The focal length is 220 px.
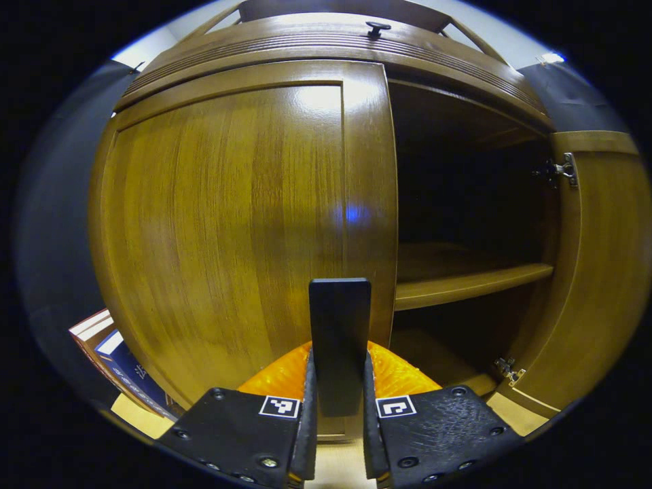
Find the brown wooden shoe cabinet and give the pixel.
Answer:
(332, 47)

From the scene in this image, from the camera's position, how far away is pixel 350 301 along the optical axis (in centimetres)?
10.3

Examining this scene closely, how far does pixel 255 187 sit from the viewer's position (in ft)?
0.405

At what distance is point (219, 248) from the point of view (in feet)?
0.427

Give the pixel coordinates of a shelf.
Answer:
(473, 282)

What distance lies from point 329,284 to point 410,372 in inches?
2.59

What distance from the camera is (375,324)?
13.7 centimetres

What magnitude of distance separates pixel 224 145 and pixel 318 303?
0.402 feet

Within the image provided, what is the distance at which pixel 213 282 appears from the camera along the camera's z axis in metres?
0.135

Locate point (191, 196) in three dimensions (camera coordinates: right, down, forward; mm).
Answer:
(-90, -36, 122)

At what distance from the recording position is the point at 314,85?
108 mm

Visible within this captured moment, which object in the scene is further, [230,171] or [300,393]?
[230,171]

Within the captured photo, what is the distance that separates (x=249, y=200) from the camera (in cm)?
12.5

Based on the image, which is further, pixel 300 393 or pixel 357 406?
pixel 357 406

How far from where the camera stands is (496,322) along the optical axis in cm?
27.4

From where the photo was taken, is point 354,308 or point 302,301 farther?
point 302,301

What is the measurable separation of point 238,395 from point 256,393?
0.012m

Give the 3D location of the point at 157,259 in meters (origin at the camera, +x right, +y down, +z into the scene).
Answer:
(-0.129, 0.012, 0.129)

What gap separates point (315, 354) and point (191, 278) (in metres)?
0.103
